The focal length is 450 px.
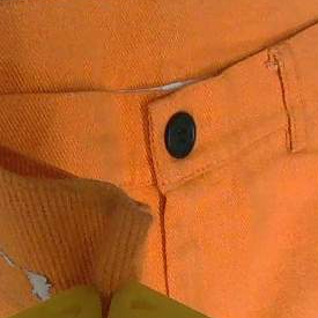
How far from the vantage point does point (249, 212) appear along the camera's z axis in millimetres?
231

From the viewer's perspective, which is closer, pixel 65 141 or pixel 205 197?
pixel 65 141

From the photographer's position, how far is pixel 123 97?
7.27 inches

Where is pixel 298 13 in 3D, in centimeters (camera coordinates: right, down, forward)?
(7.1, -7.5, 23.9)

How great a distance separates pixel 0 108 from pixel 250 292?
0.515ft

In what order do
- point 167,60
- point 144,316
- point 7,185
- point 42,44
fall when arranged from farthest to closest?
point 167,60
point 42,44
point 7,185
point 144,316

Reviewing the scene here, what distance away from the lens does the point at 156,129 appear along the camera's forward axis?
0.625 feet

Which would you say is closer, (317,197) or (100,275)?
(100,275)

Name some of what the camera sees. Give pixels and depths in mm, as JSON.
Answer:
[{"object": "black button", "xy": [180, 134], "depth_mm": 197}]

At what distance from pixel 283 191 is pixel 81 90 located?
0.124 meters

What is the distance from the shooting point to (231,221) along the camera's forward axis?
224 mm

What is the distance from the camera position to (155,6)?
18.9cm

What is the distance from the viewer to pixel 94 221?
3.77 inches

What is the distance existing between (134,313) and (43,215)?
31 millimetres

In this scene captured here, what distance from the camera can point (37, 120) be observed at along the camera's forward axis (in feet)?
0.529

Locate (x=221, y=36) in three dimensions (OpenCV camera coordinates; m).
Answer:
(0.028, -0.056, 0.210)

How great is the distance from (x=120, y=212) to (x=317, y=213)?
0.628 feet

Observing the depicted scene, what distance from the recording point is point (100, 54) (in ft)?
0.580
